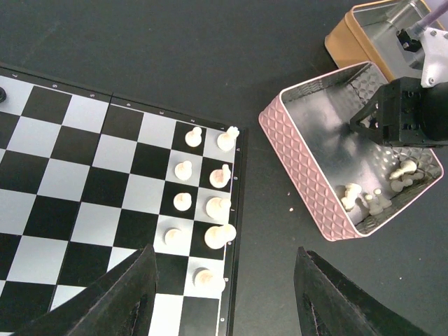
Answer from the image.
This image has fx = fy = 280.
Query: How far away from the fingertips is the pink tin at (308,168)?
Result: Distance is 20.0 cm.
Query: how far r the fingers from the board at (63,182)
Result: 18.5 cm in a straight line.
